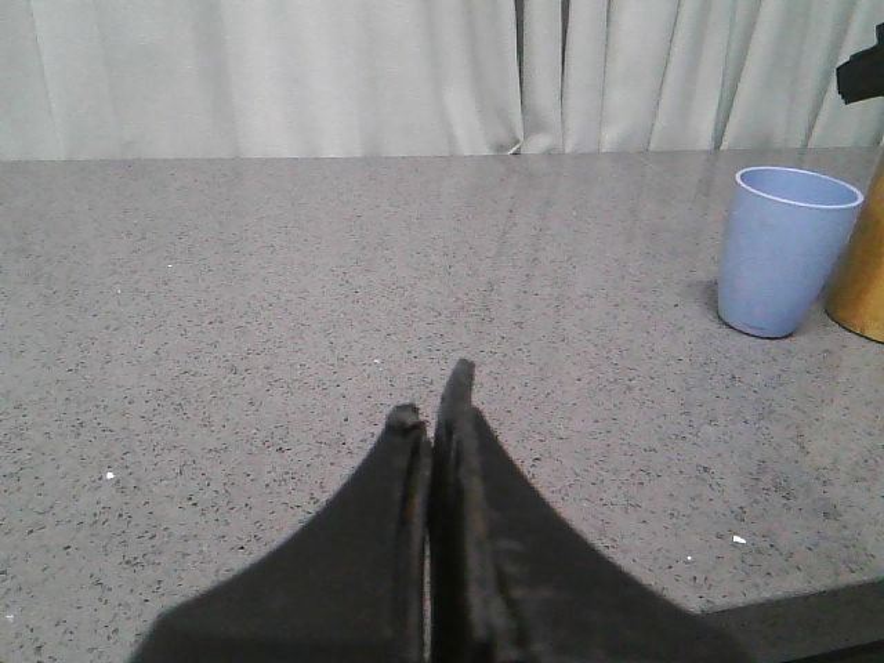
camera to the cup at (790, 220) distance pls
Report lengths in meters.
About 0.432 meters
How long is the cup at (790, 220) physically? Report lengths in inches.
About 4.7 inches
